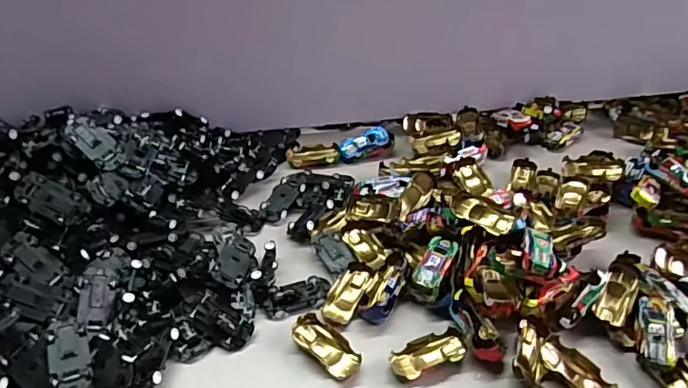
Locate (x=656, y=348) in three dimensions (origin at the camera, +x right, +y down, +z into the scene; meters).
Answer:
(0.251, 0.124, 0.421)

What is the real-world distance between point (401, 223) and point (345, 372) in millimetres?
157

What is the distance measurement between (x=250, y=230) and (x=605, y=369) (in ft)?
1.140

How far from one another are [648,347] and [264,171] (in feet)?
1.356

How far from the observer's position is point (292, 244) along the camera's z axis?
54.5 cm

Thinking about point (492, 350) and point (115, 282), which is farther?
point (115, 282)

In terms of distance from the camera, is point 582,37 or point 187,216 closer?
point 187,216

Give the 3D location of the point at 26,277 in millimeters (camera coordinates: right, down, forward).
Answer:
(-271, 71, 451)

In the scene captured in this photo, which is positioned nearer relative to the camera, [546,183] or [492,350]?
[492,350]

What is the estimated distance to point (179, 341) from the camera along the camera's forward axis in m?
0.442

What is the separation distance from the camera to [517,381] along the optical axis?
419mm

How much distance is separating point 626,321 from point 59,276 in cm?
49.3

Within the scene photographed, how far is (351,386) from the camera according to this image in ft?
1.394

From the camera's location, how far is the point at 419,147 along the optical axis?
64.1 cm

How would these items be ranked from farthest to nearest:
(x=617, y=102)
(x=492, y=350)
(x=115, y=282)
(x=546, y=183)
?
(x=617, y=102), (x=546, y=183), (x=115, y=282), (x=492, y=350)

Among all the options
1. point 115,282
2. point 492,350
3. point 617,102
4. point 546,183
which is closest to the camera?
point 492,350

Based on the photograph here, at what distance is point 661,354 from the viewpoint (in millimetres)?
418

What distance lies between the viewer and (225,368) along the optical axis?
0.436m

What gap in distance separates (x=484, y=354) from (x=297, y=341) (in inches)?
6.04

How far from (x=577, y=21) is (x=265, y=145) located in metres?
0.486

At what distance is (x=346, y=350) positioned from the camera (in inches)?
17.36

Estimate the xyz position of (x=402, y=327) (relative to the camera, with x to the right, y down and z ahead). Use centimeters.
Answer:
(5.2, 11.7, 46.5)

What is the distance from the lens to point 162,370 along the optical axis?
1.381 feet
